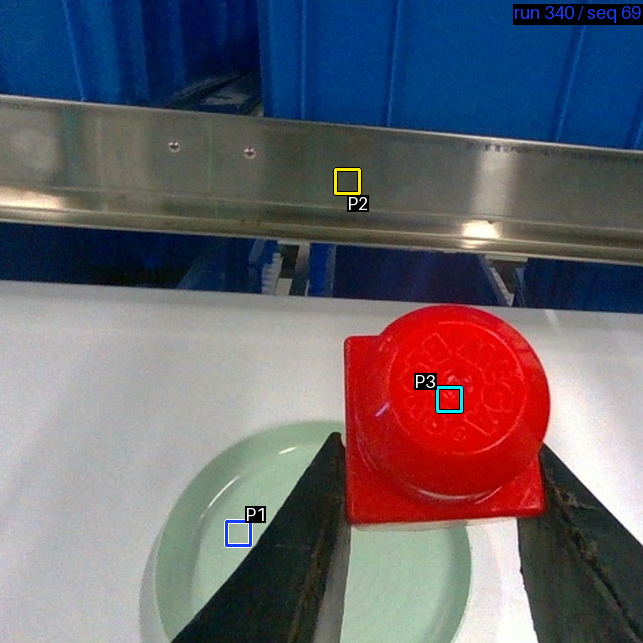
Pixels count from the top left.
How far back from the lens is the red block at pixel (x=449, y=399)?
0.074 m
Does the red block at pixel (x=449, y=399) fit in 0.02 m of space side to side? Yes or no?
no
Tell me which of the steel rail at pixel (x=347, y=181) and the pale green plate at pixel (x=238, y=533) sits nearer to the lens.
the pale green plate
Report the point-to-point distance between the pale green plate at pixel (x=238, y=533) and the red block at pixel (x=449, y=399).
0.298 m
